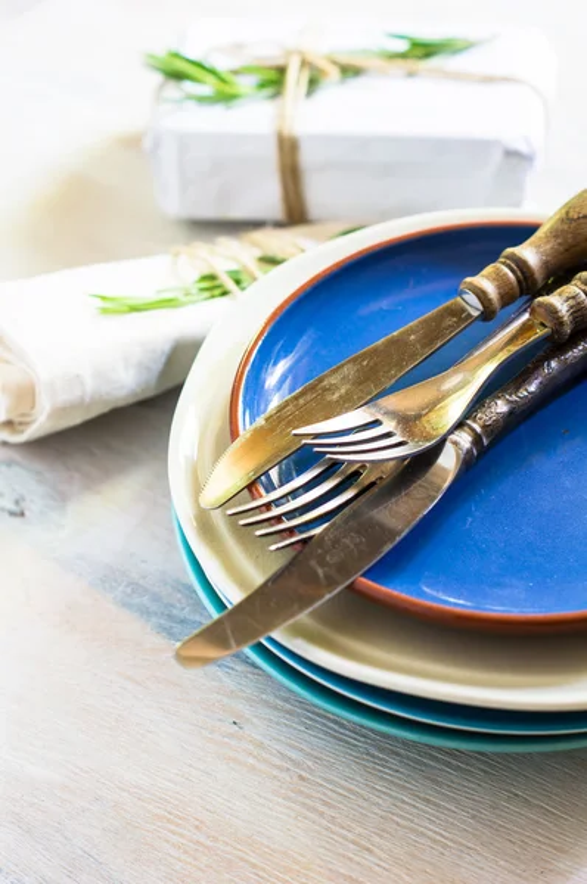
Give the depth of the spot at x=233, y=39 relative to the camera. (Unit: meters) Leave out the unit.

0.700

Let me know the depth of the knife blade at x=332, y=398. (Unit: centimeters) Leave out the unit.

49.9

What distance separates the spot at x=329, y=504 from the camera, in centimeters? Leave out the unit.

47.5

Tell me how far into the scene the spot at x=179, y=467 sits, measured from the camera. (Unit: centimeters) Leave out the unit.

50.4

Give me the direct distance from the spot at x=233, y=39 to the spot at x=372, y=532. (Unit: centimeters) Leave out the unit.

33.0

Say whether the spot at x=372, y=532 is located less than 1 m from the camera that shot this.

yes

